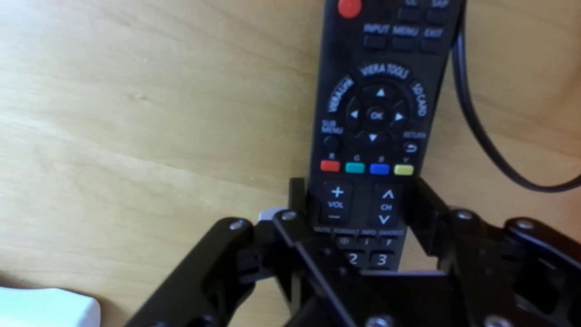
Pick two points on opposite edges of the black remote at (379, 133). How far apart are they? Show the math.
Real size ≈ 4.9 cm
Edge pixels: (314, 127), (427, 138)
Size in pixels = sqrt((427 - 314)^2 + (138 - 127)^2) = 114 px
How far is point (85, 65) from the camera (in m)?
0.157
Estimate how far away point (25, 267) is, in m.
0.198
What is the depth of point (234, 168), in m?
0.177
